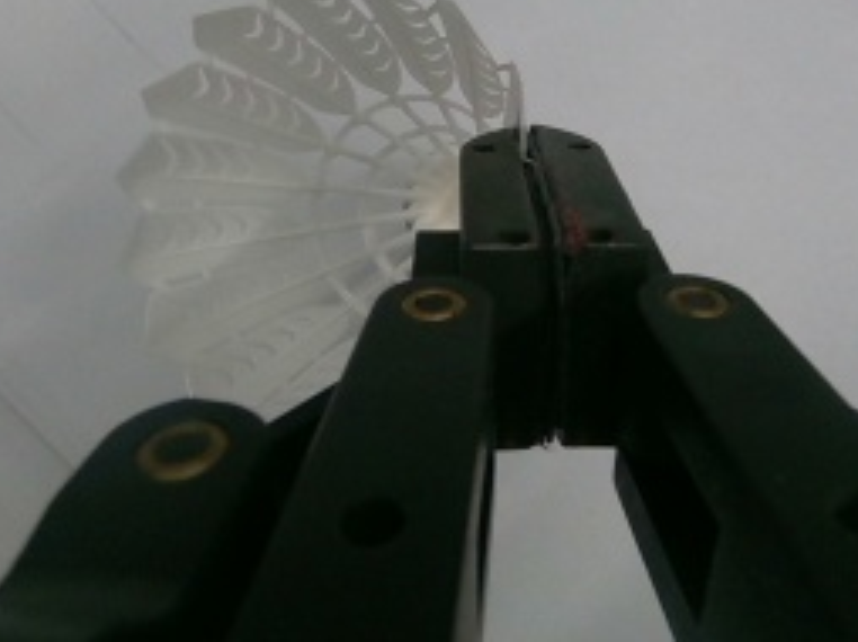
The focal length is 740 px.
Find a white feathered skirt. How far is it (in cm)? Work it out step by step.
Pixel: (295, 170)
Edge pixels: (154, 339), (416, 0)
Size in the image = √((416 − 154)² + (339 − 0)²) = 428 px
True size ≈ 9.9 cm
Depth = focal length × true size ÷ size in the image = 740 × 9.9 ÷ 428 = 17.1 cm
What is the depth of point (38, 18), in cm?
16.2
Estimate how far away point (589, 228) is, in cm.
9.3
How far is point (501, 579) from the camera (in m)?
0.165
